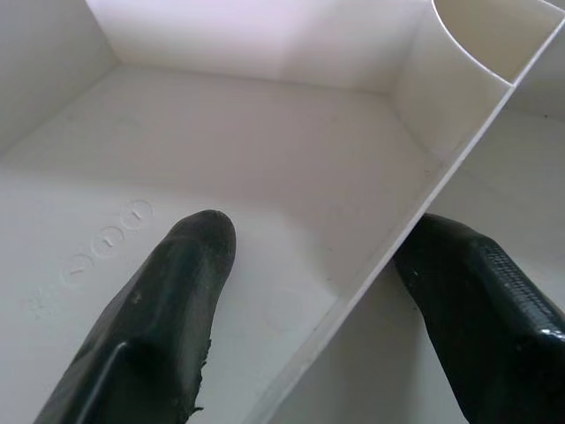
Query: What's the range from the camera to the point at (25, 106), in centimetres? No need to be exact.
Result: Roughly 15 cm.
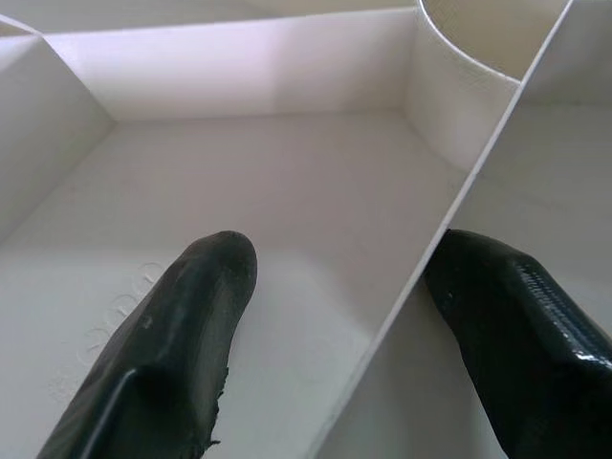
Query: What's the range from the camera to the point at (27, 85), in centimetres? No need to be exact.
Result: Roughly 15 cm.
